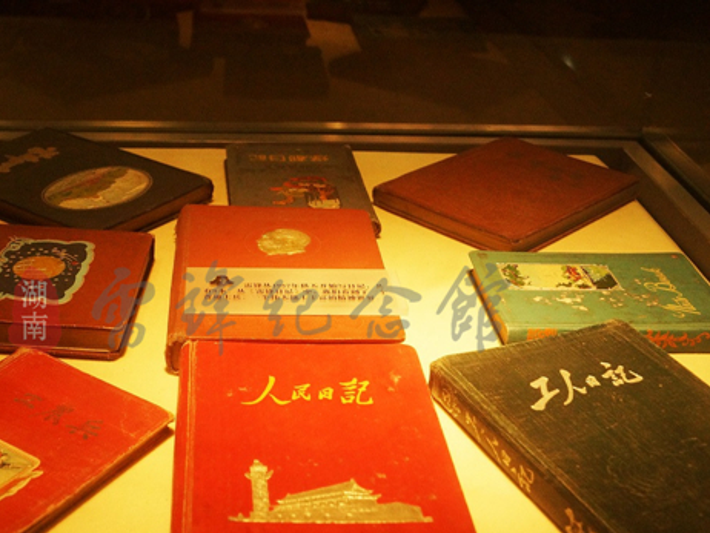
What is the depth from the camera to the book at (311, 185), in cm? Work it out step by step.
Edges: (224, 162), (369, 195)
True size across the line of sight ≈ 12.6 cm
Apparent size = √((369 − 224)² + (195 − 162)²) = 149 px
Focal length ≈ 1000 px
Depth = focal length × true size ÷ apparent size = 1000 × 12.6 ÷ 149 = 84.6 cm
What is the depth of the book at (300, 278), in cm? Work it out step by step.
Edges: (168, 305), (406, 305)
True size across the line of sight ≈ 15.7 cm
Apparent size = 406 − 168 = 238 px
Depth = focal length × true size ÷ apparent size = 1000 × 15.7 ÷ 238 = 66.0 cm
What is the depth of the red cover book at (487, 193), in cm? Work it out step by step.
Edges: (372, 195), (636, 178)
True size across the line of sight ≈ 22.4 cm
Apparent size = √((636 − 372)² + (195 − 178)²) = 265 px
Depth = focal length × true size ÷ apparent size = 1000 × 22.4 ÷ 265 = 84.5 cm
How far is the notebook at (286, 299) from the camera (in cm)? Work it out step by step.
Edges: (168, 305), (406, 305)
True size across the line of sight ≈ 15.7 cm
Apparent size = 406 − 168 = 238 px
Depth = focal length × true size ÷ apparent size = 1000 × 15.7 ÷ 238 = 66.0 cm
